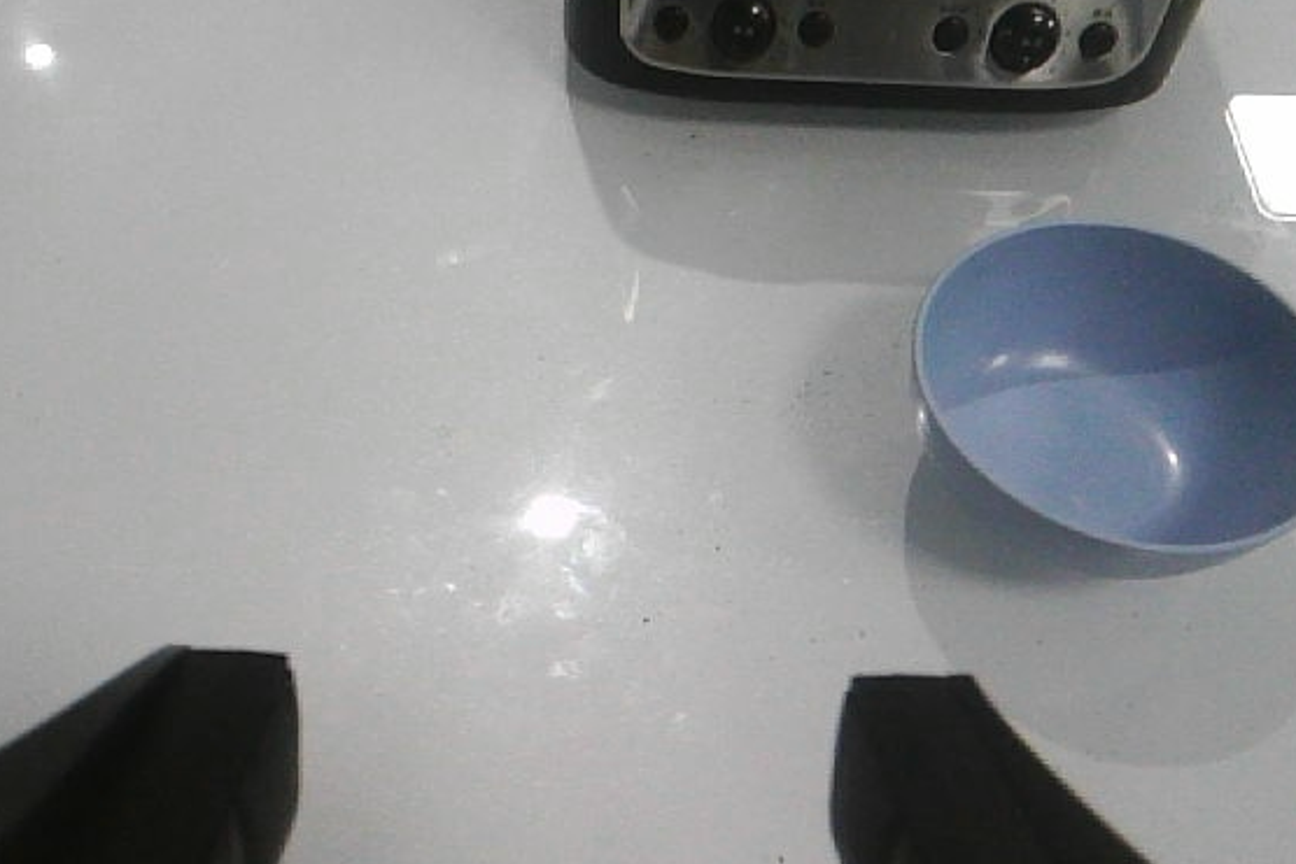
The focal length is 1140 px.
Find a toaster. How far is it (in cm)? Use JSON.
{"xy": [896, 38], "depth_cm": 47.7}
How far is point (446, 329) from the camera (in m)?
0.453
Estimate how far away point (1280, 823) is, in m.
0.346
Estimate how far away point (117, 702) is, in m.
0.098
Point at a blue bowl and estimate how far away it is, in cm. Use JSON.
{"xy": [1124, 383], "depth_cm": 42.5}
